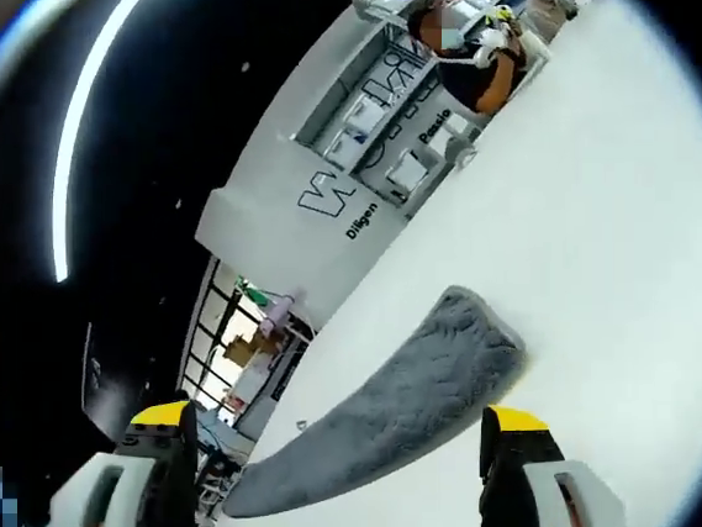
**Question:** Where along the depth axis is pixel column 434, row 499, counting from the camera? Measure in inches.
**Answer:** 4.7

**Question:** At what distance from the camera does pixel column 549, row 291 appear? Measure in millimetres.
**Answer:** 167

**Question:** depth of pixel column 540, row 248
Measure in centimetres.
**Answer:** 20.8

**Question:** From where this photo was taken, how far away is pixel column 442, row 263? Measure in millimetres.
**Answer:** 434

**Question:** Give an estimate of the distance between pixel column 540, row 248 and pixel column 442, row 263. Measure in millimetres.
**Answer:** 228

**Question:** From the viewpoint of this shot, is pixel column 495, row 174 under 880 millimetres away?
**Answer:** Yes

